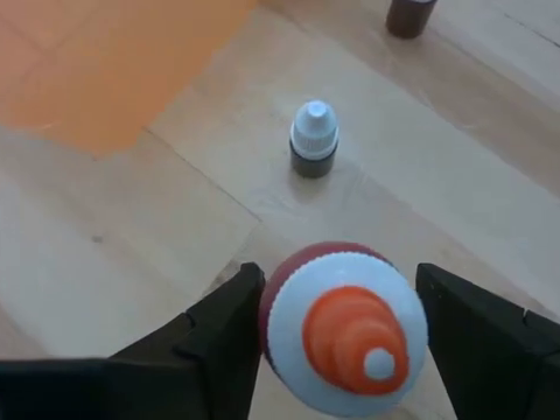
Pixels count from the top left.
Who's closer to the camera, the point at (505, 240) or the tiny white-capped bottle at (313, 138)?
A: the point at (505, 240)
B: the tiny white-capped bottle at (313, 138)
B
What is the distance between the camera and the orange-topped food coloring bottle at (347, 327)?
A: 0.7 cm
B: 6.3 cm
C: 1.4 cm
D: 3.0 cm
B
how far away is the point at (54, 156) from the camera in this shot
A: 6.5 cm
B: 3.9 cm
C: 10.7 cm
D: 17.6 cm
D
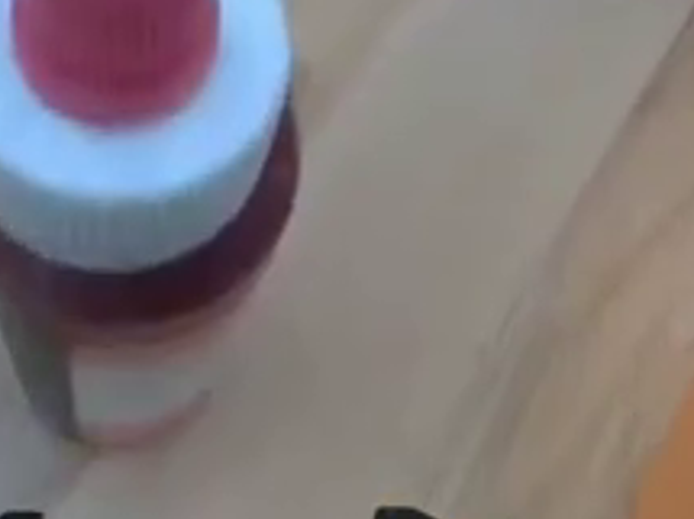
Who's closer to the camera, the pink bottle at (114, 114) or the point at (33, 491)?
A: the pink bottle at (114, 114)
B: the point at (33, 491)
A
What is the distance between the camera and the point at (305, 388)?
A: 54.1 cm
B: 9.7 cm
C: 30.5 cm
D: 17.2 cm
D
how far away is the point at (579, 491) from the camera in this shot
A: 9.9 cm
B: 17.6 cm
B
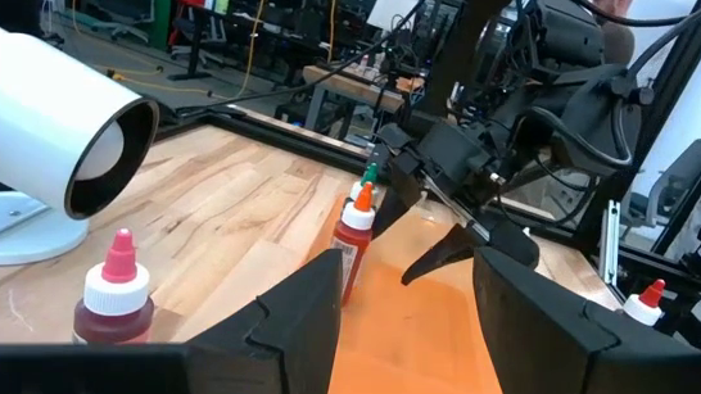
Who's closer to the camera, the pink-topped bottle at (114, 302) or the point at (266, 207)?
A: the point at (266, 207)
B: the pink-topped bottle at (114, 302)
B
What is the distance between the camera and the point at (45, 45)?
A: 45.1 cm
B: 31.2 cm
B
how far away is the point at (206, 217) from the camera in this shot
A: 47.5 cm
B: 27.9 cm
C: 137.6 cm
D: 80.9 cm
A
